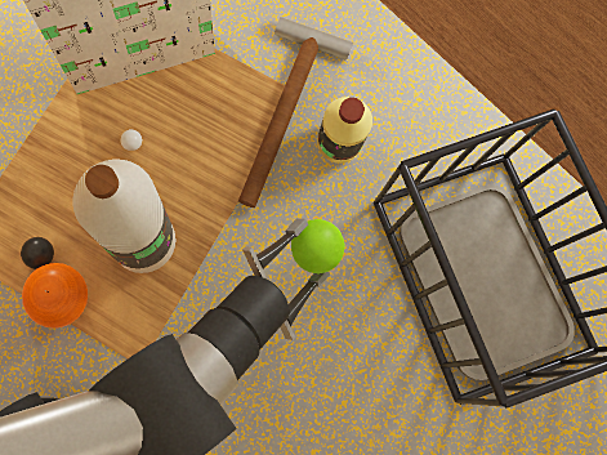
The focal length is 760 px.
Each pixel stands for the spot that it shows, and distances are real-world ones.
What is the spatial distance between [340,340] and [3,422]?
1.546 ft

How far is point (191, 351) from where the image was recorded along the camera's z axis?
73.0cm

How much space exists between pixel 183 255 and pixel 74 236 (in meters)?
0.151

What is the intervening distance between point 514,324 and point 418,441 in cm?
19.6

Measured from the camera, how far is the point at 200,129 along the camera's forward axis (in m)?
1.042

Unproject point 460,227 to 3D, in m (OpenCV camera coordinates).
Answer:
(0.208, -0.001, 1.040)

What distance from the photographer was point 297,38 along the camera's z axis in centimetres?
106.1

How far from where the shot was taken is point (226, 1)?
1.086 meters

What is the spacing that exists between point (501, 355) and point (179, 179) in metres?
0.479

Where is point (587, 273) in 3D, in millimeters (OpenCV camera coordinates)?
(338, 54, 953)

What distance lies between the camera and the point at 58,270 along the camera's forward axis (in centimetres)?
92.3

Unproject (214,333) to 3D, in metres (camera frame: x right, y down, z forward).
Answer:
(-0.089, 0.104, 0.750)

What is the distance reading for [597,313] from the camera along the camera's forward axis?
0.966 m

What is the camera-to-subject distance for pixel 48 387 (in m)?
0.958

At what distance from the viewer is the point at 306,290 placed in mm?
874

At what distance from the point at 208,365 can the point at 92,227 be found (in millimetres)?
184

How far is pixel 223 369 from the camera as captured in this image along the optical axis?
0.734m
